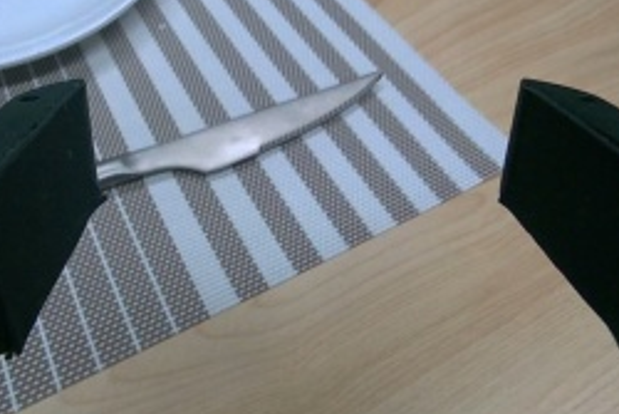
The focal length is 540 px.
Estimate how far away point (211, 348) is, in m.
0.176
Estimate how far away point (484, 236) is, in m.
0.210
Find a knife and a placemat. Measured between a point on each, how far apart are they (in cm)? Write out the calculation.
Knife: at (231, 142), depth ≈ 22.3 cm
Placemat: at (248, 30), depth ≈ 27.7 cm
Gap across the image ≈ 5.6 cm
Depth gap = 27.7 − 22.3 = 5.4 cm
Total distance = √(gap across the image² + depth gap²) = √(5.6² + 5.4²) = 7.8 cm
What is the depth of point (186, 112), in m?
0.238
